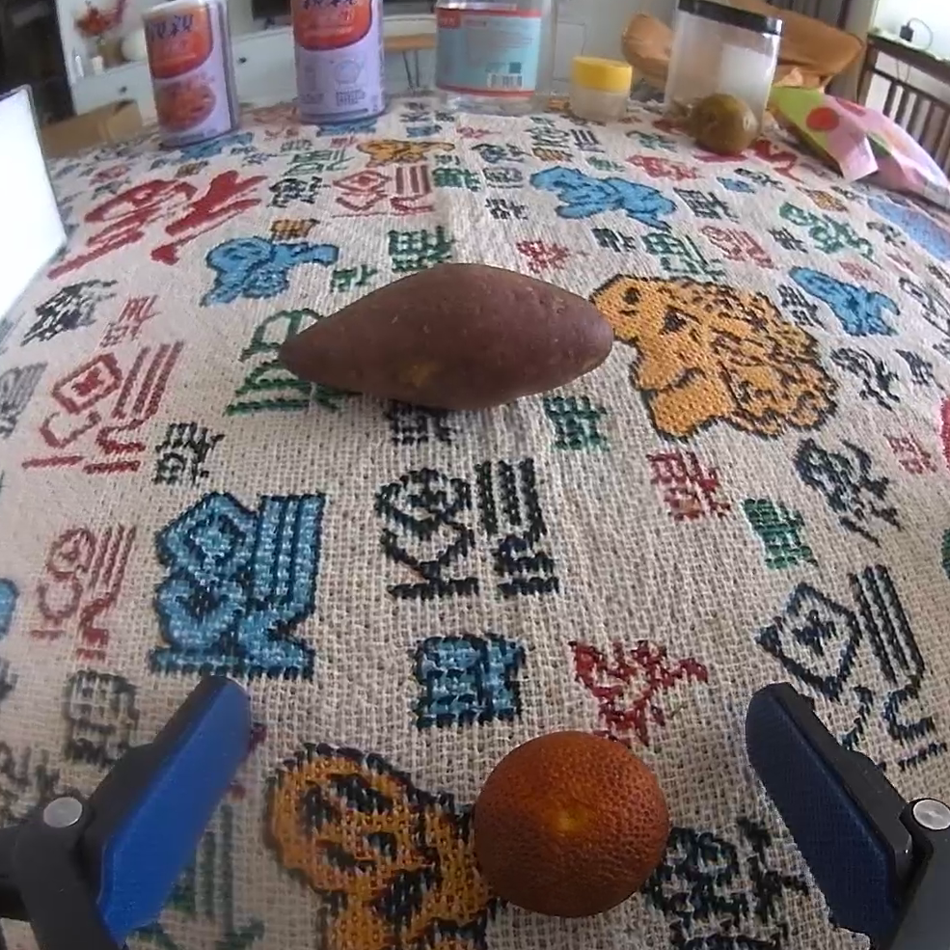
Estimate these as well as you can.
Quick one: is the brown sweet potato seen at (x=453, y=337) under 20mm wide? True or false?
false

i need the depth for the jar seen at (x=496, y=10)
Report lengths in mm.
Somewhere near 297mm.

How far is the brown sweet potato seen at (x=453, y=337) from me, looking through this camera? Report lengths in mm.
It's roughly 140mm from the lens.

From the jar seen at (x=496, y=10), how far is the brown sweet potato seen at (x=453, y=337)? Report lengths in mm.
Around 340mm.

